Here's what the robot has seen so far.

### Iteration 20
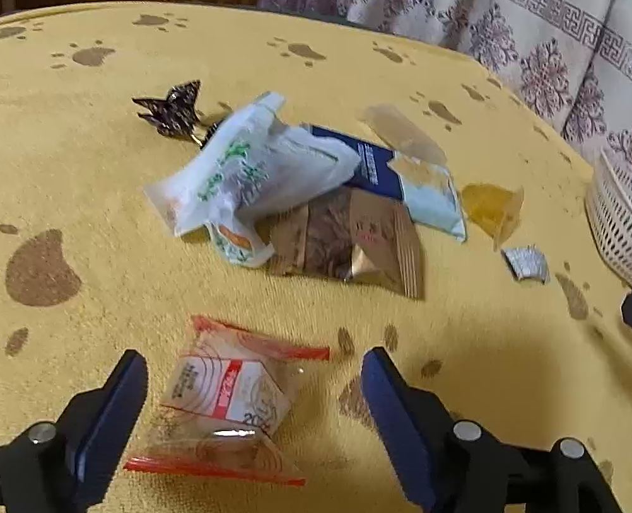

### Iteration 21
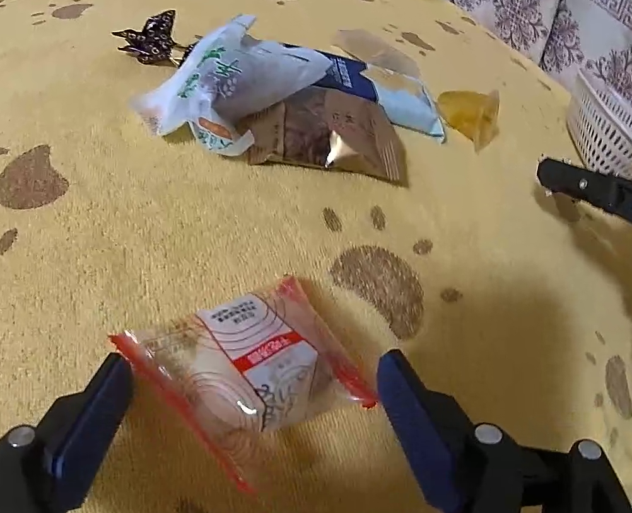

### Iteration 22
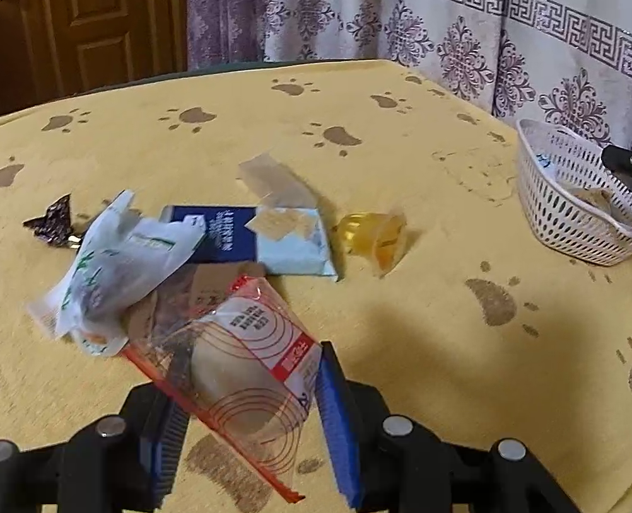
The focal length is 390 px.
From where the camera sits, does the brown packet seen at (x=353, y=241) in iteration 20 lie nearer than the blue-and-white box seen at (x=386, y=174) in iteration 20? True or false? true
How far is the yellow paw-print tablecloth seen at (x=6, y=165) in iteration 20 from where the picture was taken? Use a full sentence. The image puts the yellow paw-print tablecloth seen at (x=6, y=165) in iteration 20 at a depth of 170 millimeters.
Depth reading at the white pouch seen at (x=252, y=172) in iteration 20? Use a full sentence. In camera coordinates, the white pouch seen at (x=252, y=172) in iteration 20 has a depth of 173 millimeters.
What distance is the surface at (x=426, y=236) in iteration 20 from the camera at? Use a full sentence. The camera sees the surface at (x=426, y=236) in iteration 20 at a depth of 244 millimeters.
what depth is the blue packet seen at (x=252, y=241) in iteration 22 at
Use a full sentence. In camera coordinates, the blue packet seen at (x=252, y=241) in iteration 22 has a depth of 253 millimeters.
